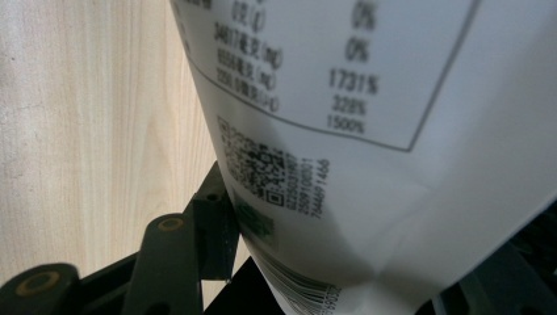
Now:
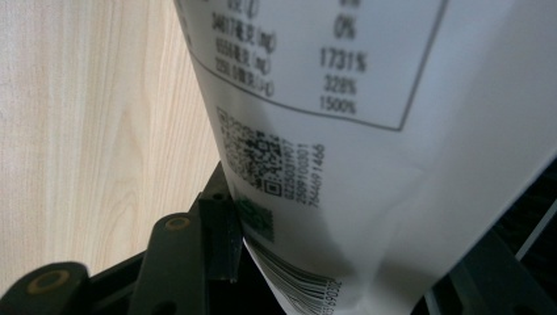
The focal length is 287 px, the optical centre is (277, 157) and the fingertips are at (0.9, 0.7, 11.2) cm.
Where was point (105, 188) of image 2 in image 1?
[137, 200]
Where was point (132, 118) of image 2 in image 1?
[157, 129]
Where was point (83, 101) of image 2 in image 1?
[110, 116]
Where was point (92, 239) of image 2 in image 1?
[129, 251]
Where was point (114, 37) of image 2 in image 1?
[135, 50]
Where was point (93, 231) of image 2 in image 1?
[129, 243]
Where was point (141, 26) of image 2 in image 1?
[159, 38]
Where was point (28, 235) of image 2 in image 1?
[69, 250]
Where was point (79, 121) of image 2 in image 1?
[108, 136]
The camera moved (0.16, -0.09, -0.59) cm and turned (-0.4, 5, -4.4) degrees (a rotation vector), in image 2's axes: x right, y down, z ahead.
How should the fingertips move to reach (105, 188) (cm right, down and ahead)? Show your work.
Same point in image 1: (137, 200)
Lens distortion: small
With the camera's turn undone = (137, 200) rotated by (0.4, -5, 4.4) degrees = (102, 188)
Shift in x = 102 - 105 = -3 px, too small to triangulate
Depth by eye: about 21.3 cm
Right of the camera = (x - centre x) * depth / focal length = (105 - 277) * 21.3 / 287 = -12.8 cm
Down from the camera = (y - centre y) * depth / focal length = (188 - 157) * 21.3 / 287 = 2.3 cm
From the fingertips = (right, down, depth) - fingertips = (-12.8, 2.3, 21.3) - (0.9, 0.7, 11.2) = (-13.7, 1.6, 10.1) cm
Between the fingers? no
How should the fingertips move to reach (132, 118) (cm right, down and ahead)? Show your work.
Same point in image 1: (157, 129)
Lens distortion: small
With the camera's turn undone = (157, 129) rotated by (0.4, -5, 4.4) degrees = (129, 115)
Shift in x = 129 - 132 = -3 px, too small to triangulate
Depth by eye: about 21.1 cm
Right of the camera = (x - centre x) * depth / focal length = (132 - 277) * 21.1 / 287 = -10.7 cm
Down from the camera = (y - centre y) * depth / focal length = (118 - 157) * 21.1 / 287 = -2.9 cm
From the fingertips = (right, down, depth) - fingertips = (-10.7, -2.9, 21.1) - (0.9, 0.7, 11.2) = (-11.6, -3.6, 9.9) cm
Between the fingers? no
